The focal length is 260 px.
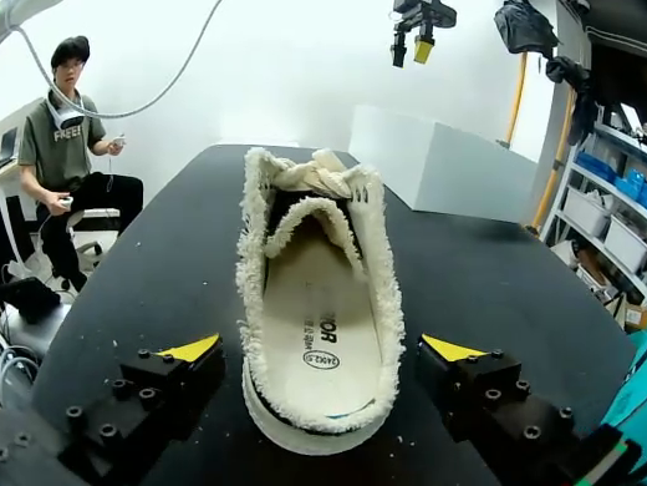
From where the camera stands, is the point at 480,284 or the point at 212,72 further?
the point at 212,72

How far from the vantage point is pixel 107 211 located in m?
1.346

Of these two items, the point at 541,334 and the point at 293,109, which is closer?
the point at 541,334

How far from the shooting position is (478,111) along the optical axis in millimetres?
1390

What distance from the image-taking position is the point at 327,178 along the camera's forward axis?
20.3 cm

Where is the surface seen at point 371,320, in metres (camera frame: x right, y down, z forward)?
(0.027, 0.044, 0.143)

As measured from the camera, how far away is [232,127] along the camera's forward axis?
1368 mm

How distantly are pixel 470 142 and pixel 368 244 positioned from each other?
321 mm

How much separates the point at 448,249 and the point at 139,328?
1.059ft

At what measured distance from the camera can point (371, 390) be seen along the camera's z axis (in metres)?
0.101

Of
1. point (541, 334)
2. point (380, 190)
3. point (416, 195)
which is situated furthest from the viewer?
point (416, 195)

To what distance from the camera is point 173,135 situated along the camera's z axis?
52.41 inches

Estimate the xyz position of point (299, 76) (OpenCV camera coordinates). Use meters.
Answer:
(-0.136, -0.933, 1.255)

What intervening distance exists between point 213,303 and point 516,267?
0.361m

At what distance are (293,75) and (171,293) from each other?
145.3 centimetres

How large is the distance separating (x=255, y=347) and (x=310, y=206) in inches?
3.07

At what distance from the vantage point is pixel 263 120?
4.497 ft

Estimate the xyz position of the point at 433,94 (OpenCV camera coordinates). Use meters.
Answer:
(0.686, -0.935, 1.346)

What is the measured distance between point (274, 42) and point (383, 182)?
1.241m

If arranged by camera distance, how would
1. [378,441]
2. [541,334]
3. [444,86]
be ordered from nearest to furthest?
[378,441] → [541,334] → [444,86]

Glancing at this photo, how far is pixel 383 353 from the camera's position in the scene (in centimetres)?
10.7

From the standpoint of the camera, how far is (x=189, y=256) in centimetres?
21.6

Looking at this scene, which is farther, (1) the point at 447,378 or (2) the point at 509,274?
(2) the point at 509,274
